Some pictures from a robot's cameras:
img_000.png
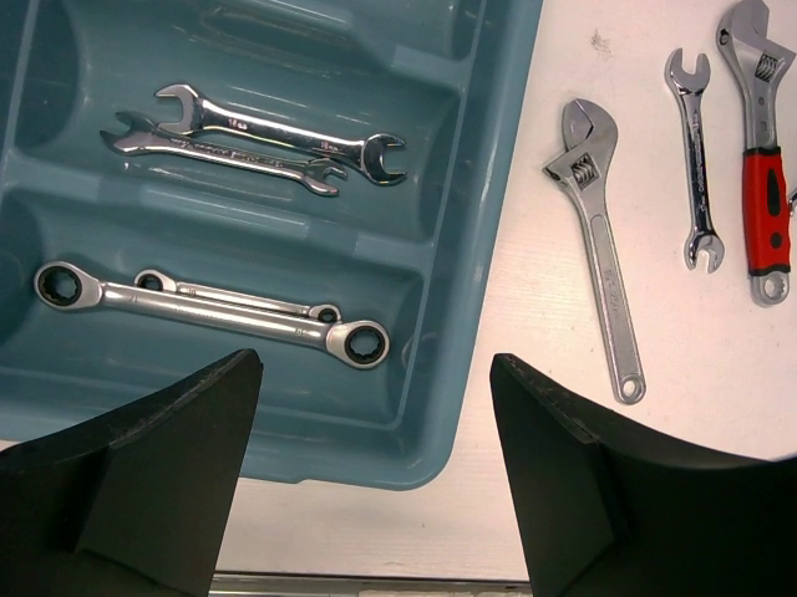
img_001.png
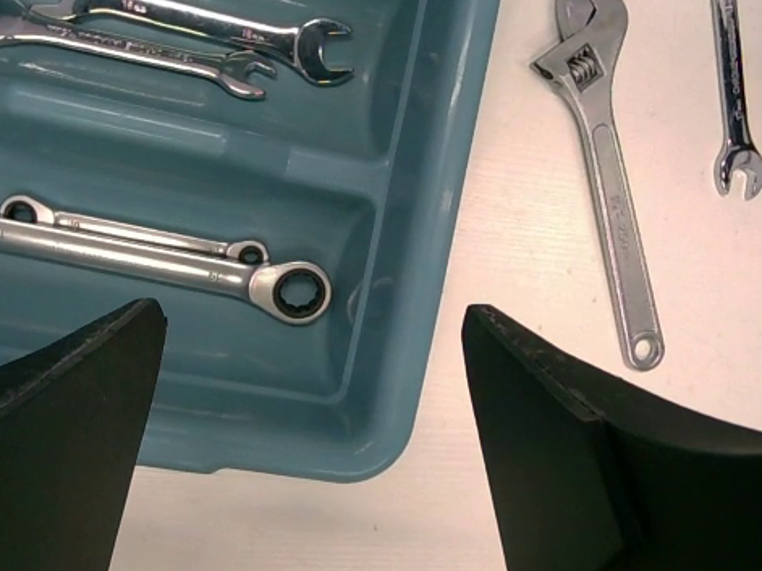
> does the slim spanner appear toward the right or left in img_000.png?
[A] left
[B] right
[B]
